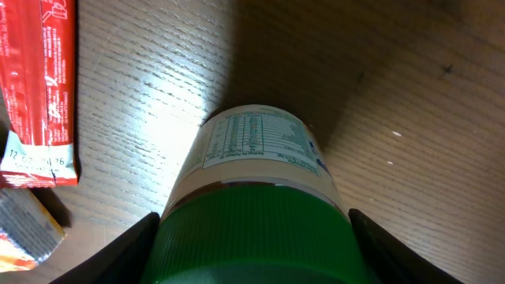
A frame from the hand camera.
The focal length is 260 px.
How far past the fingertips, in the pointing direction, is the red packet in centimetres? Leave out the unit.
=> 3.7
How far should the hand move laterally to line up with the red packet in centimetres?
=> 8.3 to the left
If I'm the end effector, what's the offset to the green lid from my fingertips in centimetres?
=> 0.1 to the right / 2.8 up / 2.8 back
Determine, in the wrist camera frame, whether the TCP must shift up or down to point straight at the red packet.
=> up
